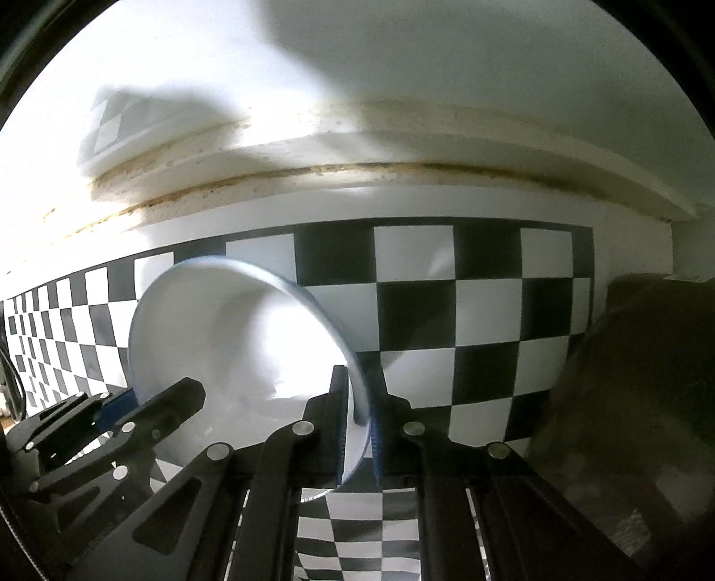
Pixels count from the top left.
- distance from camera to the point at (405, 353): 157 mm
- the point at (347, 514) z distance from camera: 179 mm
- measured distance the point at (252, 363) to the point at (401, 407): 106 mm
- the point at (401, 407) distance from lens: 83 mm
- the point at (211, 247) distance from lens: 151 mm
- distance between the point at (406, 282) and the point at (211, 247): 120 mm
